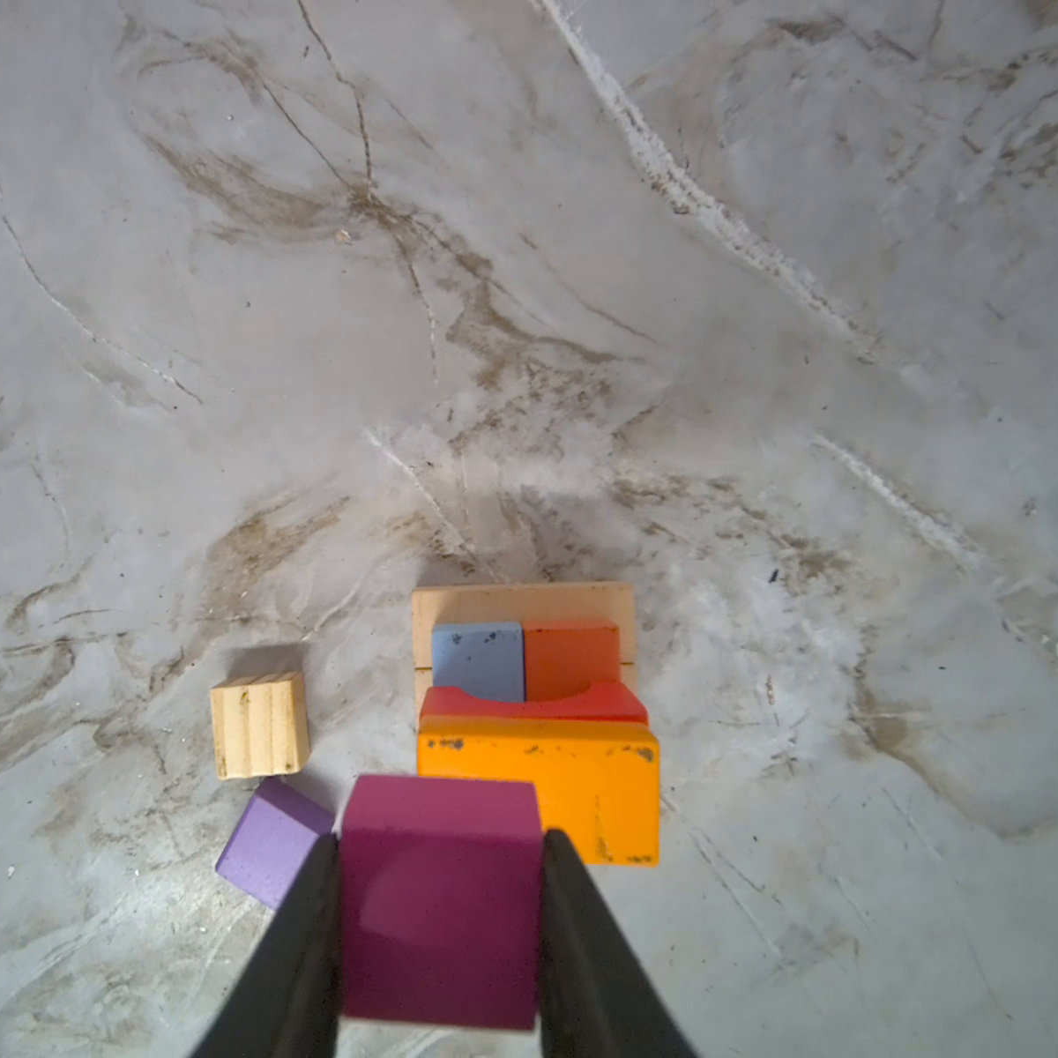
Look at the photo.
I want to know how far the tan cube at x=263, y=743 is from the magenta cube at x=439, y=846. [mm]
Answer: 137 mm.
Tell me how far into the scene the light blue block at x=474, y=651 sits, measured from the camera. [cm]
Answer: 18.6 cm.
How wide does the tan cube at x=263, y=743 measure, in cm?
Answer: 3.2 cm.
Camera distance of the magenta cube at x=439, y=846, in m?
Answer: 0.086 m.
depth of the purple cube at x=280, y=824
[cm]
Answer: 20.4 cm.
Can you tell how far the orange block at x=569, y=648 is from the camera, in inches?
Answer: 7.3 in.
